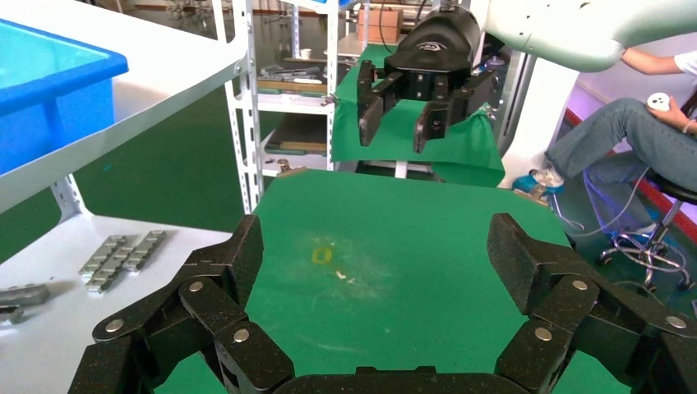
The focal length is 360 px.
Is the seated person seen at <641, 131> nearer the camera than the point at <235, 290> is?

no

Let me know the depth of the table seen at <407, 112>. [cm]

~136.5 cm

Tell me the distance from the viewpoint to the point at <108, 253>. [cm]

~71.3 cm

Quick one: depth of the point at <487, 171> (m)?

~1.375 m

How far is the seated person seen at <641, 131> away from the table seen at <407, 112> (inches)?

~45.7 in

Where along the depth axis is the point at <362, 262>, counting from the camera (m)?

~0.580 m

